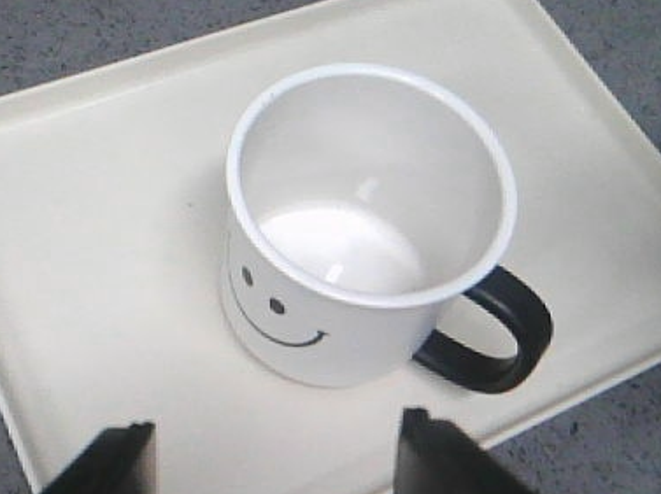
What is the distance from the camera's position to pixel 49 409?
12.06 inches

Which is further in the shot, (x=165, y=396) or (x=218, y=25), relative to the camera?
(x=218, y=25)

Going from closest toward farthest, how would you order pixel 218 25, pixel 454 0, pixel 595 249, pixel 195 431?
pixel 195 431 < pixel 595 249 < pixel 218 25 < pixel 454 0

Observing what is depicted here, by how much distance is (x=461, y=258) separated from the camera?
305 mm

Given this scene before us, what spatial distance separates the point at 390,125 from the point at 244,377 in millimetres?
109

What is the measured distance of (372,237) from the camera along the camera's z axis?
1.153 feet

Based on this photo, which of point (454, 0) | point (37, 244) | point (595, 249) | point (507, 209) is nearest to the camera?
point (507, 209)

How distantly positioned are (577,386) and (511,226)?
0.339 feet

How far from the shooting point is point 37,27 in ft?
1.294

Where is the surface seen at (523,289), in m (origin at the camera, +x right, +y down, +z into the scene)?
(0.062, 0.014, 0.280)

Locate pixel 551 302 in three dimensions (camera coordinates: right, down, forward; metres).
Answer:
(0.092, 0.023, 0.367)

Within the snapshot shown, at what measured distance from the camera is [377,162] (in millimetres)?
325

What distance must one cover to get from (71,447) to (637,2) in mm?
365

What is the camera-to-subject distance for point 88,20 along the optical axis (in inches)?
15.82

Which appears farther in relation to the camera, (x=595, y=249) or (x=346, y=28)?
(x=346, y=28)

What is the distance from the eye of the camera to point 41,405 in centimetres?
30.6

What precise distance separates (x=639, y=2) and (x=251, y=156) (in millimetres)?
279

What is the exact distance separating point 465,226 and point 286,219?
0.237 feet

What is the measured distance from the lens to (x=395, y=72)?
295 mm

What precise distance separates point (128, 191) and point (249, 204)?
7.4 centimetres

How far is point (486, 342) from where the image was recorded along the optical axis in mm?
351

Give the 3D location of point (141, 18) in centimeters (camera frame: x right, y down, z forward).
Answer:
(-9.0, -10.8, 40.8)

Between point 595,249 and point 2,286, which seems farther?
point 595,249
